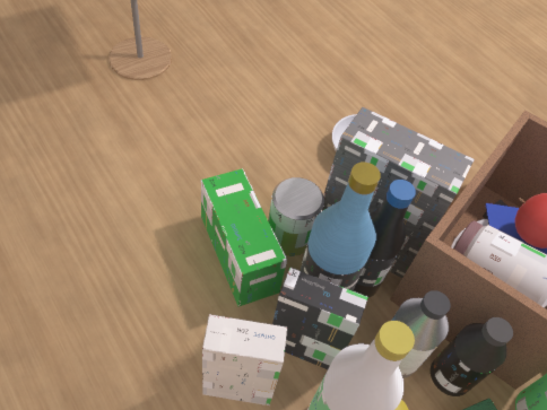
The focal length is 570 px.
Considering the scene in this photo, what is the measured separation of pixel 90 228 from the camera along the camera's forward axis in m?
0.871

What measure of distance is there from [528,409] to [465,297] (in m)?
0.162

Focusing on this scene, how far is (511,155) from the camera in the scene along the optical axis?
0.916 m

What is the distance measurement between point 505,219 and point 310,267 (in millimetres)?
328

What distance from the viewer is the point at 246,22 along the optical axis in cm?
118.9

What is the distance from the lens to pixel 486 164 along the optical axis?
2.610 ft

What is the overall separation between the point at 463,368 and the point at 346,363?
0.717 feet

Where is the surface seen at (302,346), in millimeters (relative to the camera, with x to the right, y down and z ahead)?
(37, 184, 754)

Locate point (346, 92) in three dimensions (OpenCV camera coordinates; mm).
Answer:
(138, -216, 1096)

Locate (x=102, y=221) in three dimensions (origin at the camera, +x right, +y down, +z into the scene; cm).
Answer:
(-26.7, 2.6, 88.0)

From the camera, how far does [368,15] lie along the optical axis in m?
1.238

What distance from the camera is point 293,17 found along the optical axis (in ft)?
3.972

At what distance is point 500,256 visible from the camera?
2.397 ft

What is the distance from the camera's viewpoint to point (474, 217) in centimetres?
95.1

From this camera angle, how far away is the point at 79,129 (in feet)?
3.220
